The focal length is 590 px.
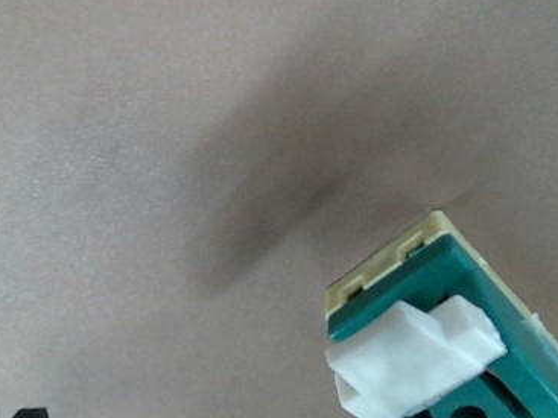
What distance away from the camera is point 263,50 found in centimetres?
16.0

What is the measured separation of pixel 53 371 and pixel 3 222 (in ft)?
0.196

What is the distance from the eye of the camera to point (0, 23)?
0.165 meters

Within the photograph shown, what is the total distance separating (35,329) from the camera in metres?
0.206

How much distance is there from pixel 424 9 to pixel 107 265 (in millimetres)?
124

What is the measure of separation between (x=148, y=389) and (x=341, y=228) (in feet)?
0.308

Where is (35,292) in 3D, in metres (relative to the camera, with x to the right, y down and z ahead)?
(-0.084, 0.029, 0.200)

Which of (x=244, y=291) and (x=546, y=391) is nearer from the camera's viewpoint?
(x=546, y=391)

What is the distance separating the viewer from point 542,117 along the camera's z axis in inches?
6.24

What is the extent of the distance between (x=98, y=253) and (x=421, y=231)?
0.102 metres

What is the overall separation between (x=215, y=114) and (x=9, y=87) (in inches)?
2.47

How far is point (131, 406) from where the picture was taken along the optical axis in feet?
0.702

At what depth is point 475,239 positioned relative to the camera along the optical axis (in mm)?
174

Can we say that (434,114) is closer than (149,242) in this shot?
Yes

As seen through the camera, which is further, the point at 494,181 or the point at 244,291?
the point at 244,291

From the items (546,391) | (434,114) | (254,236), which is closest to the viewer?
(546,391)

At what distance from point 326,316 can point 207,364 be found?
0.052m

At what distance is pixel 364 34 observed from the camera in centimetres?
15.5

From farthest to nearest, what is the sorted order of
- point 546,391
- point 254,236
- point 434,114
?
point 254,236 → point 434,114 → point 546,391

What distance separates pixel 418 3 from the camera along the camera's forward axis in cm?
15.1

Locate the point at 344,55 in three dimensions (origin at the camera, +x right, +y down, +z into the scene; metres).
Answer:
(0.017, -0.041, 0.158)

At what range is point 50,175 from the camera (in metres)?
0.182

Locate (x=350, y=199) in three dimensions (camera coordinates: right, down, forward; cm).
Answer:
(2.1, -0.3, 17.4)
